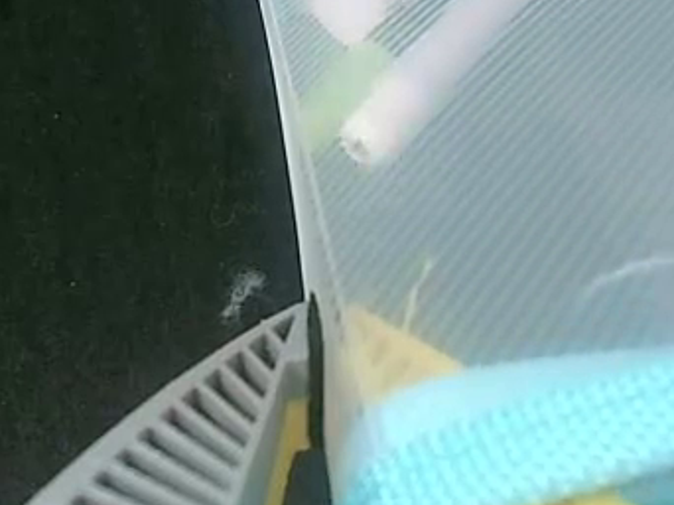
What is the distance between the camera and point (162, 125)? Approx. 10.3 in
What is the distance between the camera and point (95, 409)? Approx. 10.5 in
What is the distance between the camera and point (69, 338)? Approx. 10.5 in
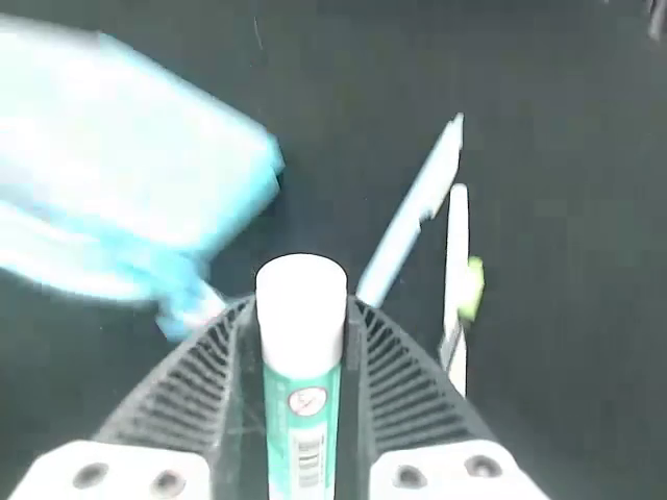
What is the distance between the camera and the green label at (302, 427)? Approx. 5.2 in
What is the distance between the camera and the light-blue pen at (411, 214)? Approx. 12.4 in
What is the distance between the camera and point (396, 196)? Approx. 12.5 in
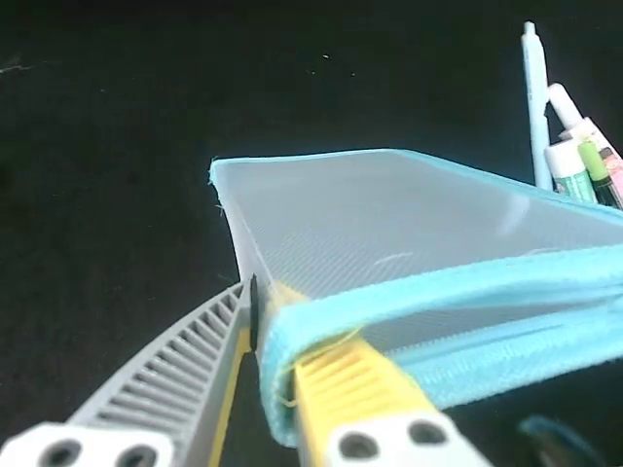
What is the distance between the camera and point (459, 72)? Approx. 13.0 in
What is the distance between the camera and point (411, 91)? Approx. 12.9 in
What is the distance between the camera and point (281, 141)? Approx. 12.4 in
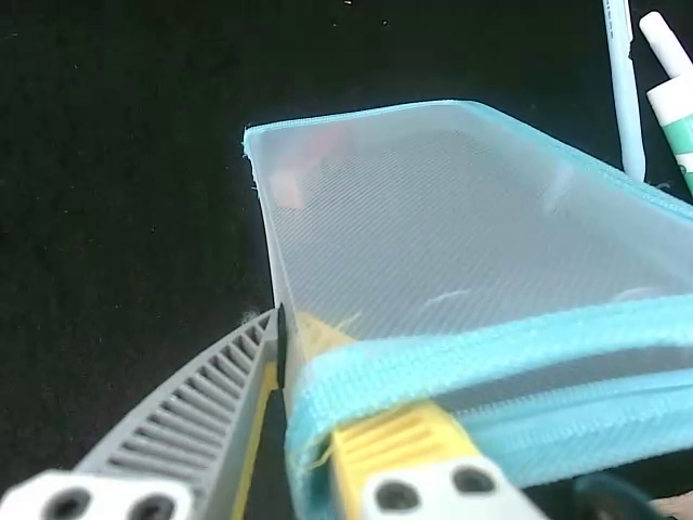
What is the distance between the camera and point (450, 86)? Approx. 11.0 in
What is the distance between the camera and point (229, 173)? Approx. 10.7 in
What is the distance between the camera and point (172, 465)? Approx. 3.2 in
